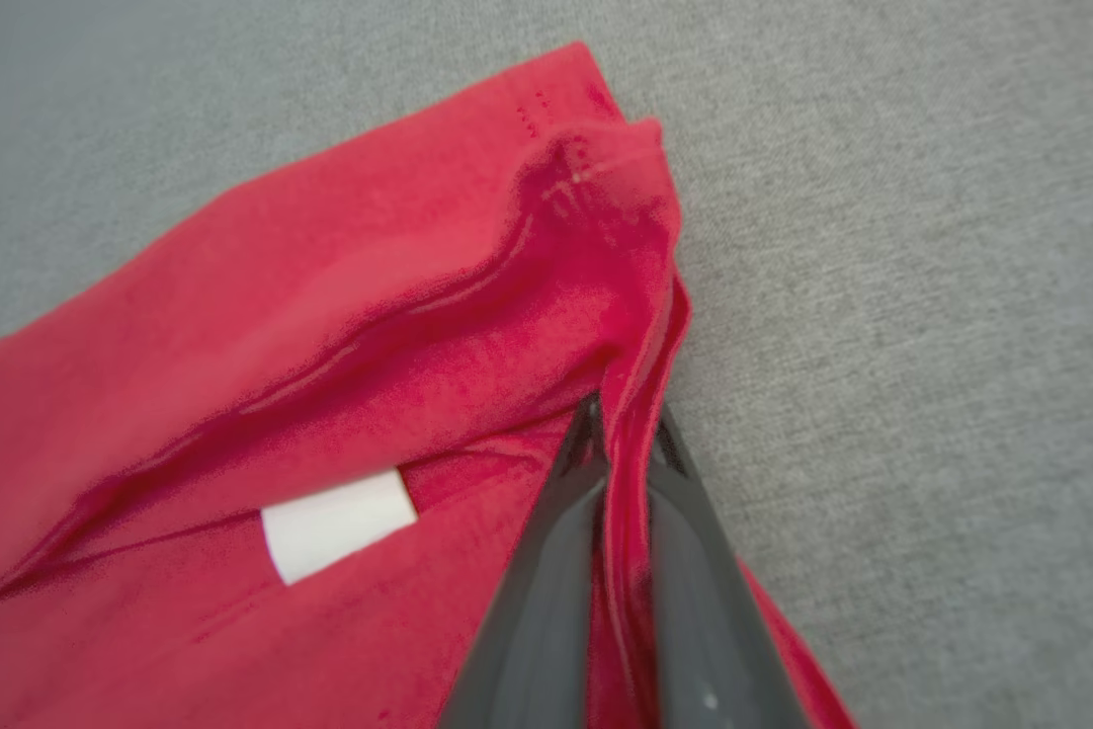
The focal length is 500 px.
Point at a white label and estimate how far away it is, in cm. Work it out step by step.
Position in the image: (338, 521)
Opposite edges: (268, 550), (406, 490)
Span in the image = sqrt((406 - 268)^2 + (550 - 490)^2) = 150 px
Actual span ≈ 2.9 cm
Depth = focal length * actual span / span in the image = 500 * 2.9 / 150 = 9.7 cm
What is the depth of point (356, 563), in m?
0.09
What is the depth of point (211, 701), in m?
0.09
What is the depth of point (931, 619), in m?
0.08
